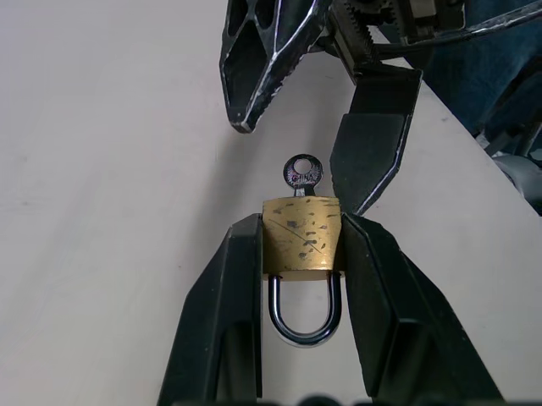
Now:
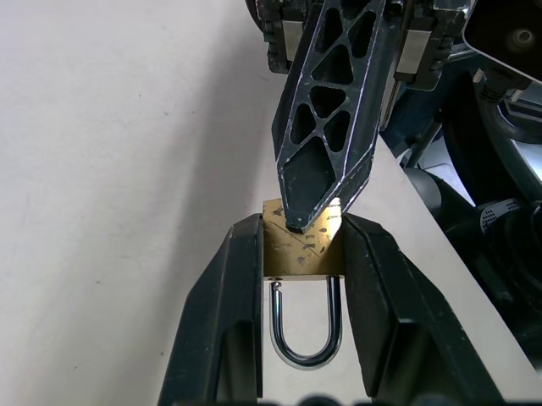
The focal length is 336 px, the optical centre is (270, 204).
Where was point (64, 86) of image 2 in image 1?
[153, 100]
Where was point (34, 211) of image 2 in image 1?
[127, 199]
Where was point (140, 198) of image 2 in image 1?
[211, 187]
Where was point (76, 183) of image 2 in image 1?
[160, 176]
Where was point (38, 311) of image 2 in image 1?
[128, 279]
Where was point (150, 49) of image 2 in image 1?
hidden
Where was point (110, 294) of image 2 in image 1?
[184, 268]
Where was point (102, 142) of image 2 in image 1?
[181, 142]
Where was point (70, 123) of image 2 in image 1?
[157, 129]
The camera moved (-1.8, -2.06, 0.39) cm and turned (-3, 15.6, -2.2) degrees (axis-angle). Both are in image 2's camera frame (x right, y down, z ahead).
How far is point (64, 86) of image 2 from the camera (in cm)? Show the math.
In image 1: (153, 100)
Lens distortion: small
Without the rotation = (153, 100) rotated by (3, -15.6, 2.2) degrees = (38, 56)
Disparity in y = 56 - 86 = -30 px
Pixels from centre = 56 - 204 = -148 px
Depth = (focal length * move down - pixels from centre * move ahead) / disparity = (336 * (-2.06) - (-148) * 0.39) / (-30) = (-692.16 - (-57.72)) / (-30) = -634.44 / (-30) = 21.1 cm
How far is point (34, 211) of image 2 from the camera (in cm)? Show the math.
In image 1: (127, 199)
Lens distortion: small
Without the rotation = (127, 199) rotated by (3, -15.6, 2.2) degrees = (1, 170)
Disparity in y = 170 - 211 = -41 px
Pixels from centre = 170 - 204 = -34 px
Depth = (focal length * move down - pixels from centre * move ahead) / disparity = (336 * (-2.06) - (-34) * 0.39) / (-41) = (-692.16 - (-13.26)) / (-41) = -678.9 / (-41) = 16.6 cm
